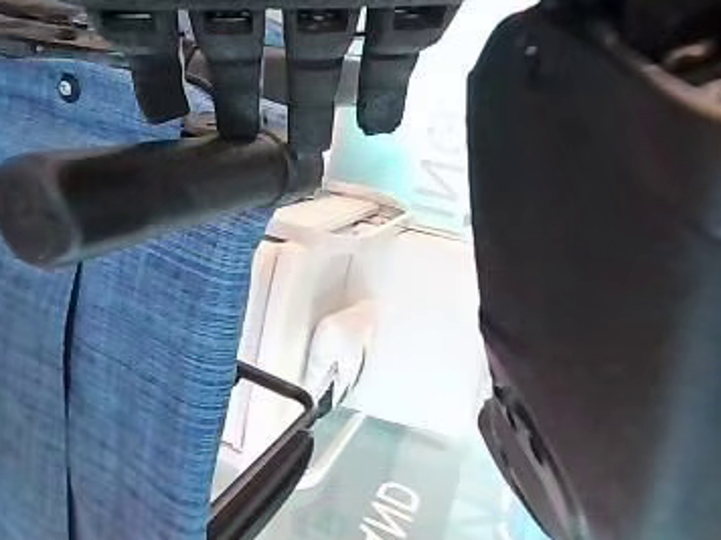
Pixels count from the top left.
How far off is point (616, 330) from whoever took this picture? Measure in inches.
3 inches
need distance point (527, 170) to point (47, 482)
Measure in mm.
423 millimetres
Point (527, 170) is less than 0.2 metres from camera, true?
Yep
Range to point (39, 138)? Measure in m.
0.34 metres
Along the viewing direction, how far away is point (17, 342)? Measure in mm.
379 millimetres
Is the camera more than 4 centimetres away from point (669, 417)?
Yep
